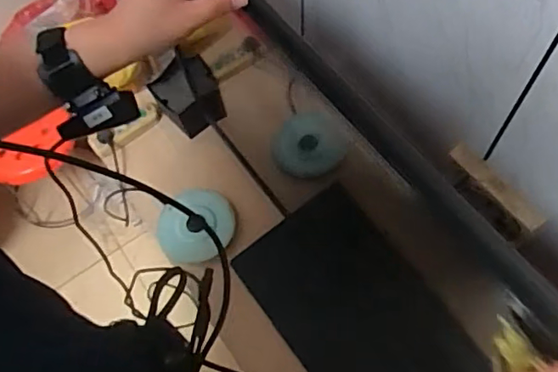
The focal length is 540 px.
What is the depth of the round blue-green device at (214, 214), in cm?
112.0
